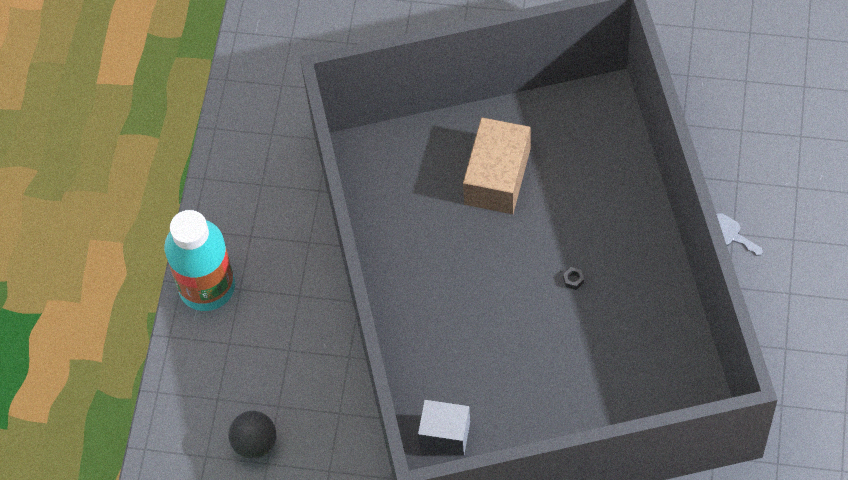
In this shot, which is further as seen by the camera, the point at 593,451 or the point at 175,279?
the point at 175,279

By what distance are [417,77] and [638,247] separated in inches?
9.59

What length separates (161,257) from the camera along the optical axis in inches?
109.40

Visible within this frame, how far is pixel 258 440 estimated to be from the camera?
1.72 meters

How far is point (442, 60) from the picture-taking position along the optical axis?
5.976 ft

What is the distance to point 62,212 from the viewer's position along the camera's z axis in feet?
9.24

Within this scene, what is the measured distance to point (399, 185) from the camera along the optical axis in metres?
1.86

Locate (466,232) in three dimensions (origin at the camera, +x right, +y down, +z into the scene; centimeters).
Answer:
(3.7, -0.7, 183.1)

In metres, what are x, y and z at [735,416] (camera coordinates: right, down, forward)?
(0.242, 0.137, 1.629)

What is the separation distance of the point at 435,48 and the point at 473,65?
51 mm

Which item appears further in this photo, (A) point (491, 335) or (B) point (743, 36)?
(B) point (743, 36)

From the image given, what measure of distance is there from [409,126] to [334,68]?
118 mm

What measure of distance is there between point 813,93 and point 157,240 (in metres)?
1.16

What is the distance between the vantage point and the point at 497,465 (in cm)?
160.9

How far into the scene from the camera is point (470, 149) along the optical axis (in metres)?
1.87

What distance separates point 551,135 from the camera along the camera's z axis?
1.87 metres

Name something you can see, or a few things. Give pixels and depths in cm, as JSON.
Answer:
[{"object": "bottle", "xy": [199, 262], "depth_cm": 174.0}, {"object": "nut", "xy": [570, 273], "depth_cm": 180.3}]
